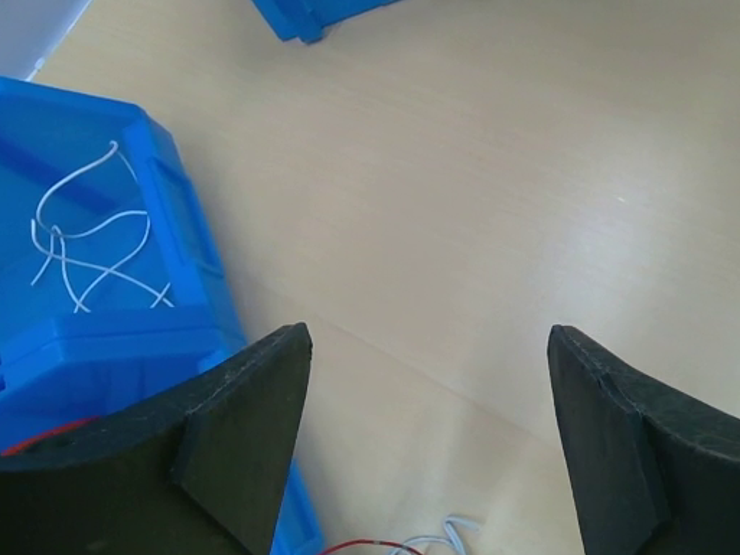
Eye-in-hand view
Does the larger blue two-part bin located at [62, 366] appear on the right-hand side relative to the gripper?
No
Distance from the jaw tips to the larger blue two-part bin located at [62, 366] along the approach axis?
Around 0.029 m
